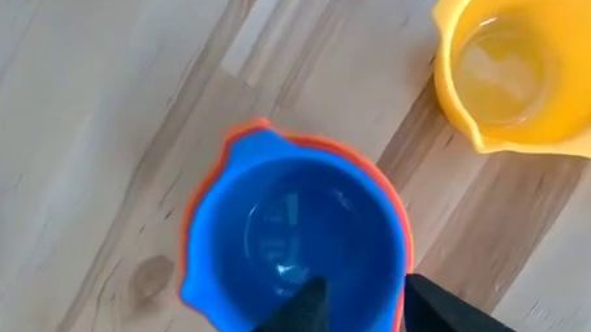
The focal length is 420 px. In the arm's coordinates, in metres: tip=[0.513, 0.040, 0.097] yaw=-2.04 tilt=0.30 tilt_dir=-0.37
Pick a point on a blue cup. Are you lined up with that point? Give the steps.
Blue cup: pixel (294, 220)
Going straight down, the gripper lands at: (363, 260)
Gap right in the image ≈ -0.030 m
Gap up in the image ≈ 0.014 m
Image right, in the arm's axes = (cos(yaw), sin(yaw)) = (cos(-2.04), sin(-2.04)) = (-0.452, -0.892)
Image up, in the arm's axes = (-sin(yaw), cos(yaw)) = (0.892, -0.452)
Move = gap right * image right + gap up * image up = -0.030 * (-0.452, -0.892) + 0.014 * (0.892, -0.452) = (0.026, 0.020) m
New position = tip + move = (0.513, 0.040) + (0.026, 0.020) = (0.539, 0.060) m
Length of the move = sqrt(0.026^2 + 0.020^2) = 0.033 m
Lined up (within 0.02 m)? 0.033 >= 0.02, so no
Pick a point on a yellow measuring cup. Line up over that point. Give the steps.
Yellow measuring cup: pixel (555, 82)
Going straight down, the gripper lands at: (363, 260)
Gap right in the image ≈ 0.086 m
Gap up in the image ≈ 0.075 m
Image right, in the arm's axes = (cos(yaw), sin(yaw)) = (cos(-2.04), sin(-2.04)) = (-0.452, -0.892)
Image up, in the arm's axes = (-sin(yaw), cos(yaw)) = (0.892, -0.452)
Move = gap right * image right + gap up * image up = 0.086 * (-0.452, -0.892) + 0.075 * (0.892, -0.452) = (0.028, -0.111) m
New position = tip + move = (0.513, 0.040) + (0.028, -0.111) = (0.541, -0.071) m
Length of the move = sqrt(0.028^2 + (-0.111)^2) = 0.114 m
Lined up before the move (within 0.02 m)? 0.114 >= 0.02, so no
